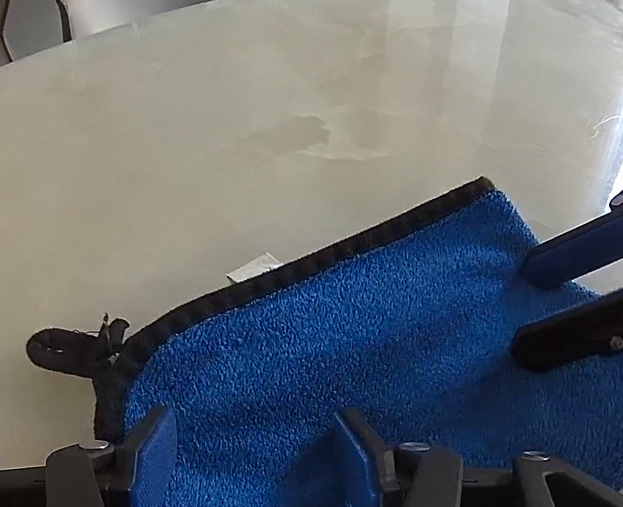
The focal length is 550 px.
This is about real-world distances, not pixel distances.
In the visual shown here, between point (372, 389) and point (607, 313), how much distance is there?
75 mm

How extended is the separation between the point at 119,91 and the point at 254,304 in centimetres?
23.6

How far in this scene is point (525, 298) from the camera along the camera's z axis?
7.49 inches

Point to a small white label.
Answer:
(257, 268)

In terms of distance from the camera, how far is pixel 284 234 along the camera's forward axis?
9.34 inches

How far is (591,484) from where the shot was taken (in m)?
0.080

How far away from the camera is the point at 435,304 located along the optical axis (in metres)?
0.179

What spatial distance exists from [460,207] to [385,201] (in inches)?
2.15

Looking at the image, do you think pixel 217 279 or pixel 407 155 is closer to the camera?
pixel 217 279

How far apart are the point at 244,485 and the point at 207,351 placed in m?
0.041

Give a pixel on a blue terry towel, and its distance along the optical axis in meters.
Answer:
[360, 371], 0.158 meters

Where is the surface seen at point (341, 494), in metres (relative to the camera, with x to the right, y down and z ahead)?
(0.009, 0.062, 0.132)

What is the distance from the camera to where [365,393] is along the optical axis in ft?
0.505

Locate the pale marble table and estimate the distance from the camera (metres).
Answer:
(103, 166), 0.274 metres

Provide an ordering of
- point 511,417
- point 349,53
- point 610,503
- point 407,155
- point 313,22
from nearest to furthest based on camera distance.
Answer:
point 610,503
point 511,417
point 407,155
point 349,53
point 313,22

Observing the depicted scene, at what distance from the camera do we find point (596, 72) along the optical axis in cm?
39.5

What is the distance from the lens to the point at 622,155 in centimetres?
30.3

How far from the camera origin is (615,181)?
0.281 meters

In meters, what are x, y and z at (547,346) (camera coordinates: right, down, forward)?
(0.075, 0.028, 0.160)

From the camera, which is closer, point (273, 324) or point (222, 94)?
point (273, 324)
